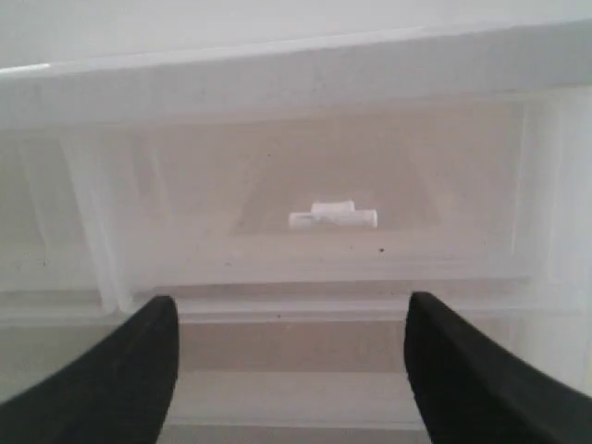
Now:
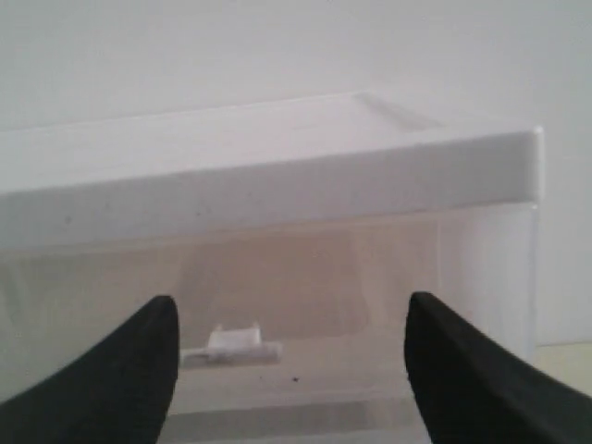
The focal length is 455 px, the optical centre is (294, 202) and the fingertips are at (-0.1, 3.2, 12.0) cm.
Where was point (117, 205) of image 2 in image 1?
[244, 79]
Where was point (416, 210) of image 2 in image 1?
[507, 91]
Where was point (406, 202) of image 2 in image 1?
[499, 83]
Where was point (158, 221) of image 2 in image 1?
[278, 95]
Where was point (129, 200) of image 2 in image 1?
[254, 74]
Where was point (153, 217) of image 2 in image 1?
[273, 91]
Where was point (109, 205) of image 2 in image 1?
[237, 78]
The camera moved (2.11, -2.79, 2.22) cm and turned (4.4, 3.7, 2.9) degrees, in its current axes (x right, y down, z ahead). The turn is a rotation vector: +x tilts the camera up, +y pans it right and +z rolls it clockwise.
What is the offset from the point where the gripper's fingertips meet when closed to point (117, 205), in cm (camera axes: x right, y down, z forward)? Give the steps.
In image 1: (244, 79)
Lens distortion: small
Corrected for the turn = (244, 79) rotated by (-4.4, -3.7, -2.9) degrees = (210, 118)
Disparity in x = 210 − 117 = 93 px
Pixels from centre = 210 − 294 = -84 px
Depth = (focal length × move right − pixels from centre × move ahead) ÷ disparity = (455 × 2.11 − (-84) × 2.22) ÷ 93 = (960.05 − (-186.48)) ÷ 93 = 1146.53 ÷ 93 = 12.3 cm
Right of the camera = (x − centre x) × depth ÷ focal length = (117 − 294) × 12.3 ÷ 455 = -4.8 cm
Down from the camera = (y − centre y) × depth ÷ focal length = (205 − 202) × 12.3 ÷ 455 = 0.1 cm
From the fingertips = (right, down, depth) − fingertips = (-4.8, 0.1, 12.3) − (-0.1, 3.2, 12.0) = (-4.7, -3.1, 0.3) cm
Between the fingers? no
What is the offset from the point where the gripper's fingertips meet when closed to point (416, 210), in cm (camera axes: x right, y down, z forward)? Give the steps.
In image 1: (507, 91)
Lens distortion: small
Corrected for the turn = (507, 91) rotated by (-4.4, -3.7, -2.9) degrees = (464, 120)
Disparity in y = 120 − 210 = -90 px
Pixels from centre = 120 − 202 = -82 px
Depth = (focal length × move down − pixels from centre × move ahead) ÷ disparity = (455 × (-2.79) − (-82) × 2.22) ÷ (-90) = (-1269.45 − (-182.04)) ÷ (-90) = -1087.41 ÷ (-90) = 12.1 cm
Right of the camera = (x − centre x) × depth ÷ focal length = (416 − 294) × 12.1 ÷ 455 = 3.2 cm
Down from the camera = (y − centre y) × depth ÷ focal length = (210 − 202) × 12.1 ÷ 455 = 0.2 cm
From the fingertips = (right, down, depth) − fingertips = (3.2, 0.2, 12.1) − (-0.1, 3.2, 12.0) = (3.3, -3.0, 0.1) cm
Between the fingers? no
